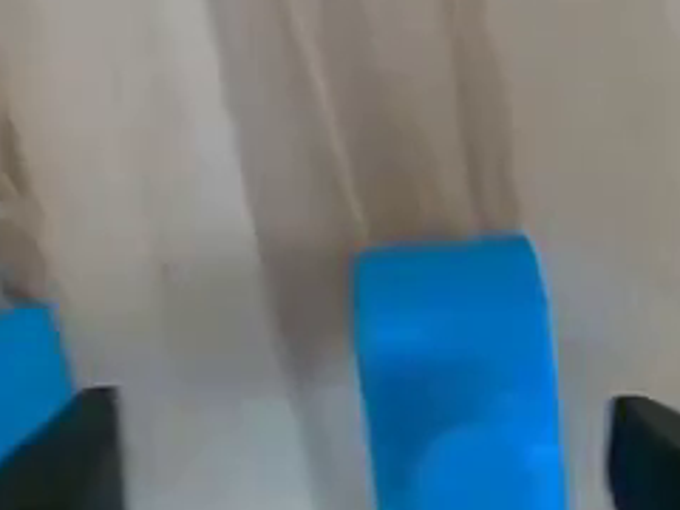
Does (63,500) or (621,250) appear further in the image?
(621,250)

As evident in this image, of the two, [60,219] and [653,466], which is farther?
[60,219]

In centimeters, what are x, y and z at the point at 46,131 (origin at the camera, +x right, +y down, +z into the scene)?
(-6.0, -2.5, 19.1)

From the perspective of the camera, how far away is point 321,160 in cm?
18.7

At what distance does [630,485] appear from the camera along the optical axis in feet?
0.315

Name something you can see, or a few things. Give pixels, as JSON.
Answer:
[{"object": "single blue brick", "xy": [460, 412]}]

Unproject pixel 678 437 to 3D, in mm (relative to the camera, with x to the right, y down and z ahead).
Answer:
(33, 18, 89)

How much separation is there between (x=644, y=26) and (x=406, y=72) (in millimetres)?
47

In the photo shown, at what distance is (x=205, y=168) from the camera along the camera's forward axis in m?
0.189

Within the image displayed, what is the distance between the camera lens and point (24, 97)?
0.190 metres

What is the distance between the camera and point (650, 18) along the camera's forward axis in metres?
0.179

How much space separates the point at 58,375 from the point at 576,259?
4.17 inches

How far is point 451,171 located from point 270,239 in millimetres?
39

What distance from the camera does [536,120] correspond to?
18.2 cm

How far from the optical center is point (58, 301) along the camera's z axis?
19.4 centimetres

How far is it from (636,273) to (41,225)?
0.122m

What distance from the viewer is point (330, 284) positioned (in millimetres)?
188
